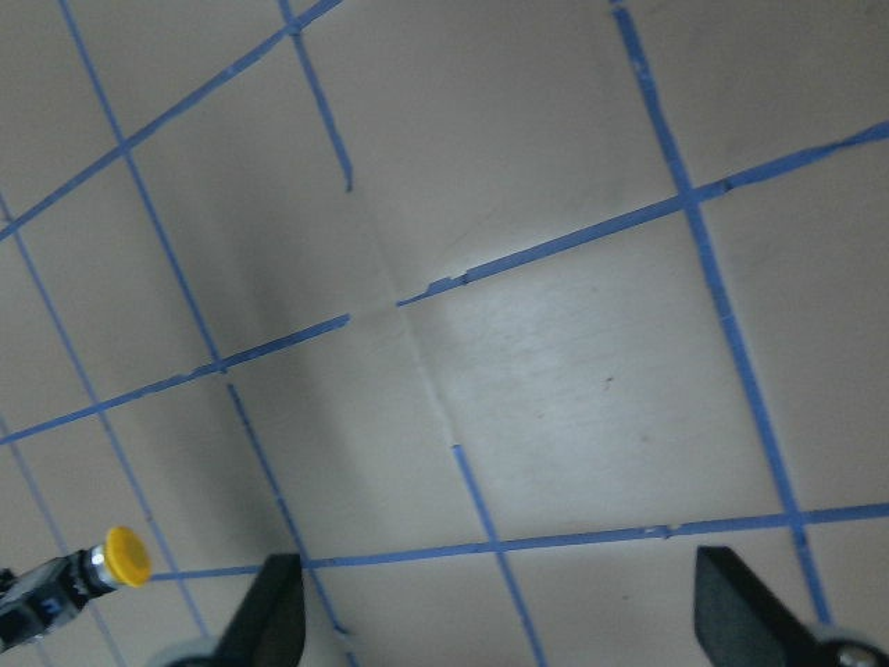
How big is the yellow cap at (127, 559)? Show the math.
True size ≈ 4.9 cm
Edges: (127, 528), (127, 584)
Apparent size = 584 − 528 = 56 px
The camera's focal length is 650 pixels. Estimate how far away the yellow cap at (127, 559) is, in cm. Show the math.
Distance from the camera = focal length × true size ÷ apparent size = 650 × 4.9 ÷ 56 = 56.9 cm
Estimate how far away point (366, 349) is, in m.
0.593
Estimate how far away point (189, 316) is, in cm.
68.2
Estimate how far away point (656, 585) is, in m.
0.535
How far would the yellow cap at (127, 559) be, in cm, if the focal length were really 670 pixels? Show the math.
Distance from the camera = focal length × true size ÷ apparent size = 670 × 4.9 ÷ 56 = 58.6 cm
